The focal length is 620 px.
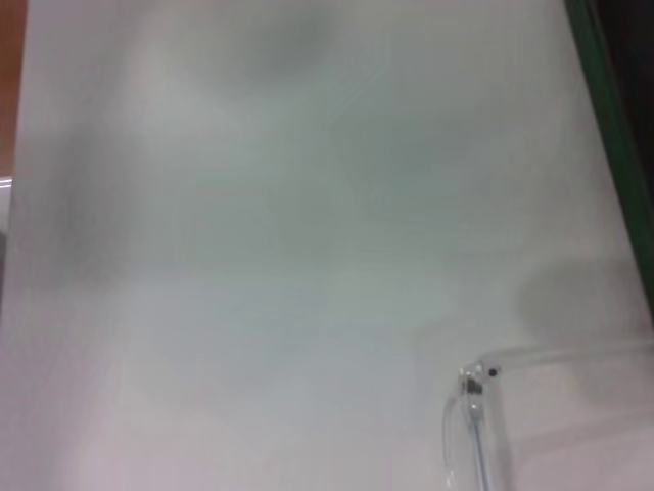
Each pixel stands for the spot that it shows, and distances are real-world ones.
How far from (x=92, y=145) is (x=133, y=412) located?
0.102m

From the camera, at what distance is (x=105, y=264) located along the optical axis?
0.757ft

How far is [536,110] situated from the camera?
0.787ft

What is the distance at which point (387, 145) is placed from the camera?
0.237m

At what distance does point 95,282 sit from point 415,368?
121mm

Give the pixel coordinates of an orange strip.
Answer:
(11, 82)

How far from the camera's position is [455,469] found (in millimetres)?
215

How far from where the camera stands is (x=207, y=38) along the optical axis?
0.248 meters

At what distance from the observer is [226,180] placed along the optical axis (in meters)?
0.236

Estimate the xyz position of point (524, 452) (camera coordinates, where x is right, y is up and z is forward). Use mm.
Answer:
(66, -71, 216)

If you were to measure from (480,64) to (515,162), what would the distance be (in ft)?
0.134

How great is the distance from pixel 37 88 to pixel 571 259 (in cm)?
21.5

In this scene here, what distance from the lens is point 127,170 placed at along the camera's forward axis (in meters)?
0.238

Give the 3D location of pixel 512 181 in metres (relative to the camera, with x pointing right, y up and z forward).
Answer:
(0.067, 0.025, 0.234)

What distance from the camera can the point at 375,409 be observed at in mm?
219
